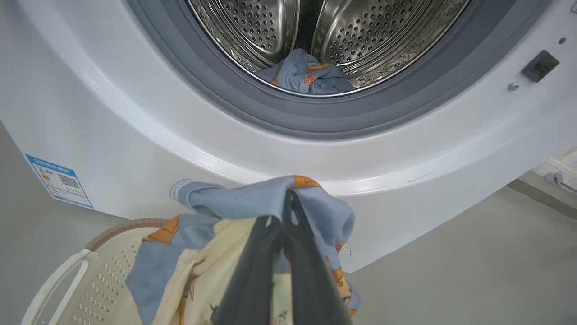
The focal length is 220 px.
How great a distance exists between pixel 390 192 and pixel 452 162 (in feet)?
0.24

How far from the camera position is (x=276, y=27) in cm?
45.5

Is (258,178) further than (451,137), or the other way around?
(258,178)

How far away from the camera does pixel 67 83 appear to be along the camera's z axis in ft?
0.62

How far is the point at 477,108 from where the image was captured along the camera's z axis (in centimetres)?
20.3

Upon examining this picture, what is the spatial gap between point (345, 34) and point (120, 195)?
0.50m

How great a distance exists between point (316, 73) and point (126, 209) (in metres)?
0.36

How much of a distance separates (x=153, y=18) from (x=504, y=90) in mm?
302

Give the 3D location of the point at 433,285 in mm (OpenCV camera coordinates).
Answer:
(371, 326, 555)

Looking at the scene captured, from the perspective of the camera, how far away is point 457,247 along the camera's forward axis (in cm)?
69.2

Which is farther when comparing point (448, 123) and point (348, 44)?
point (348, 44)

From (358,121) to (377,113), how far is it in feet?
0.06

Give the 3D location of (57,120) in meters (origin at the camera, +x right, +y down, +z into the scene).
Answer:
(-0.242, -0.040, 0.222)

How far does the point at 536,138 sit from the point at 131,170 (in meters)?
0.44

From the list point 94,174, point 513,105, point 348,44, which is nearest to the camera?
point 513,105

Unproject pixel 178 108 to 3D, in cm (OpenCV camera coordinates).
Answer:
(-11.2, -5.1, 22.5)

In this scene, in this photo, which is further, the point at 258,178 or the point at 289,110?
the point at 258,178

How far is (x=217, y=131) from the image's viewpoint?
0.24m

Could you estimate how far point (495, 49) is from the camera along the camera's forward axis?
0.539 feet

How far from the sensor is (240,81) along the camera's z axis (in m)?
0.22

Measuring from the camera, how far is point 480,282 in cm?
62.6

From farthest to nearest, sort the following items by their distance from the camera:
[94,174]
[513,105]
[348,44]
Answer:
[348,44] > [94,174] > [513,105]

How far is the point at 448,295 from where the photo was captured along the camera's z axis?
55.1cm
